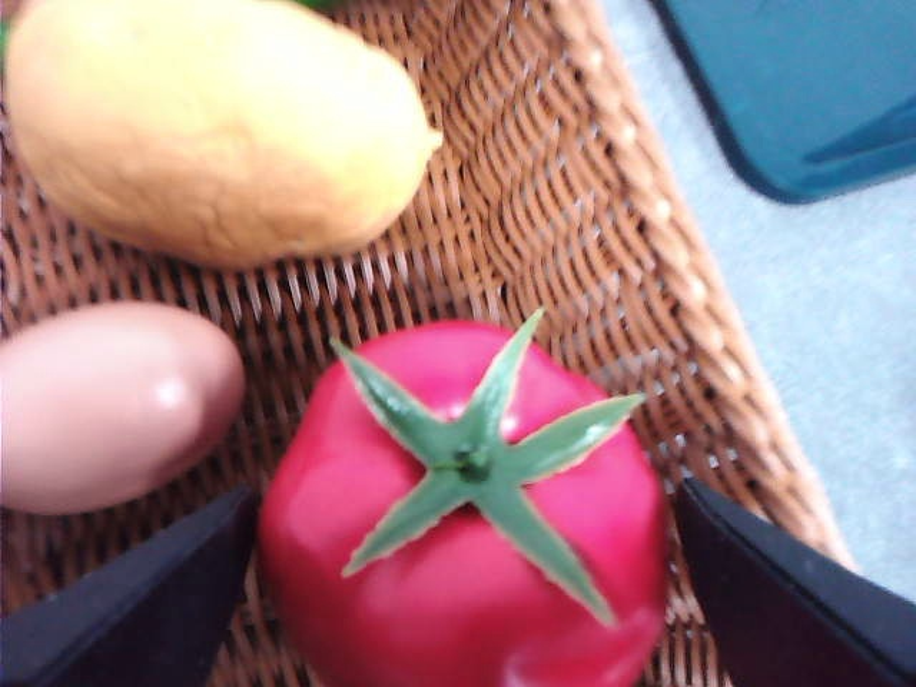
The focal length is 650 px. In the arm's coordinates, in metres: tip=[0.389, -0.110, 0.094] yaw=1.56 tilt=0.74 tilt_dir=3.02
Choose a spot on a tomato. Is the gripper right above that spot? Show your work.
Tomato: pixel (452, 608)
Where the gripper would land: (473, 500)
Gap right in the image ≈ -0.005 m
Gap up in the image ≈ -0.019 m
Image right, in the arm's axes = (cos(yaw), sin(yaw)) = (cos(1.56), sin(1.56)) = (0.011, 1.000)
Image up, in the arm's axes = (-sin(yaw), cos(yaw)) = (-1.000, 0.011)
Move = gap right × image right + gap up × image up = -0.005 × (0.011, 1.000) + (-0.019) × (-1.000, 0.011) = (0.019, -0.005) m
Target = tip + move = (0.389, -0.110) + (0.019, -0.005) = (0.408, -0.115) m
Length of the move = √(0.019² + (-0.005)²) = 0.01965 m
Lined up (within 0.02 m)? 0.01965 < 0.02, so yes
